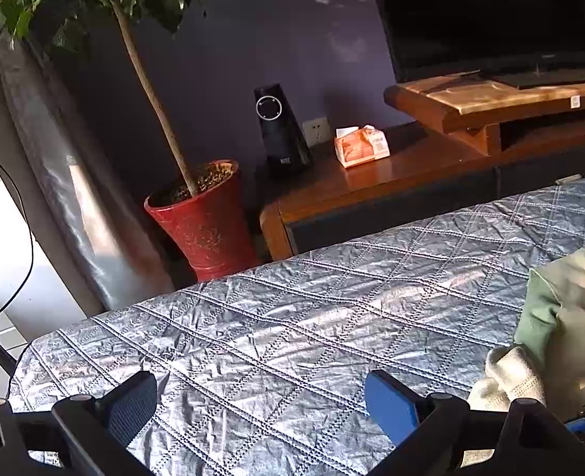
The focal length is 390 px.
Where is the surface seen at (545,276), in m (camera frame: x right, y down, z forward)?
(0.243, 0.028, 0.318)

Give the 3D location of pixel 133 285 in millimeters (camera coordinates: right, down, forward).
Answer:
(-410, 116, 957)

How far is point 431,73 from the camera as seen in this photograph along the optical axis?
35.63 inches

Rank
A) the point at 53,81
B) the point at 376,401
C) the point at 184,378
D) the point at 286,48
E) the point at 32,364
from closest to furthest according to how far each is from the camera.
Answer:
1. the point at 376,401
2. the point at 184,378
3. the point at 32,364
4. the point at 53,81
5. the point at 286,48

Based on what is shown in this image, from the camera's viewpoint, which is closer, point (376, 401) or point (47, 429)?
point (47, 429)

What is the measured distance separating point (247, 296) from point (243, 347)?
80 millimetres

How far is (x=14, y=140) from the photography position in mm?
759

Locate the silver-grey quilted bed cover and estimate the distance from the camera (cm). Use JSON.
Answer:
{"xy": [291, 327], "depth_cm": 36.1}

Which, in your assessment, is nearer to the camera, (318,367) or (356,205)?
(318,367)

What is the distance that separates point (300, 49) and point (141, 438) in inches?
43.73

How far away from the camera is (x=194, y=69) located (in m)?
1.063

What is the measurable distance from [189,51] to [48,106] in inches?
17.82

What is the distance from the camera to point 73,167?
0.813m

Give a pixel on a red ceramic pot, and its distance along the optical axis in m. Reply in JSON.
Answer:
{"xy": [206, 222], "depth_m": 0.856}

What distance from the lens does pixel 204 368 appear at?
346 millimetres

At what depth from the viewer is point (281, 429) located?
0.894 ft

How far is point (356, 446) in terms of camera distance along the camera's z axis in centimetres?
24.3

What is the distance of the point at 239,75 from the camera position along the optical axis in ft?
3.616

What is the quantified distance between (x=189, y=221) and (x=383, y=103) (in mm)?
750
